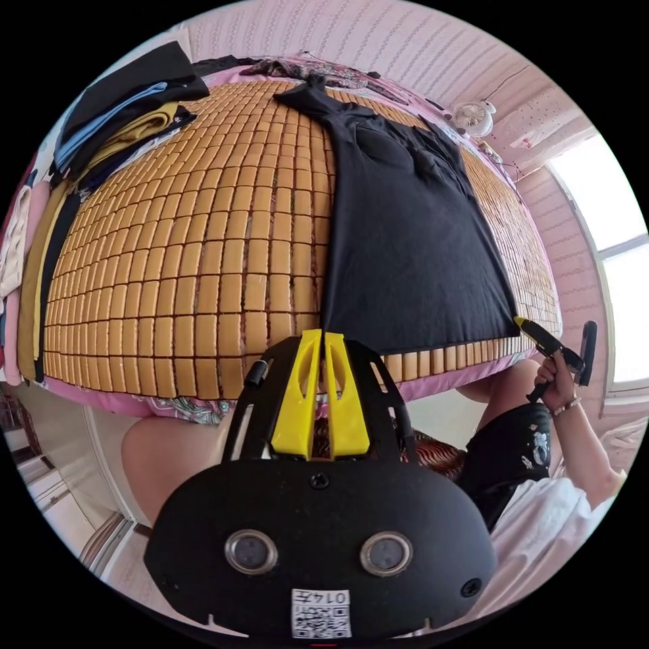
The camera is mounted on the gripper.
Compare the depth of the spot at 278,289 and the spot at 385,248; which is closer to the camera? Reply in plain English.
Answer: Of the two, the spot at 278,289 and the spot at 385,248, the one nearest the camera is the spot at 278,289.
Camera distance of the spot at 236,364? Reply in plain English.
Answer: The spot at 236,364 is at a depth of 178 millimeters.
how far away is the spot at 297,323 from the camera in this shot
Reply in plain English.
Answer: The spot at 297,323 has a depth from the camera of 202 millimeters.
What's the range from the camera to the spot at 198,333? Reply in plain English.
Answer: The spot at 198,333 appears at a camera distance of 171 millimeters.
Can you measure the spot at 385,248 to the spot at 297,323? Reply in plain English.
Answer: The distance of the spot at 385,248 from the spot at 297,323 is about 159 millimeters.
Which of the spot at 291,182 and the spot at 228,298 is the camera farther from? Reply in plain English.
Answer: Between the spot at 291,182 and the spot at 228,298, the one lying at greater depth is the spot at 291,182.
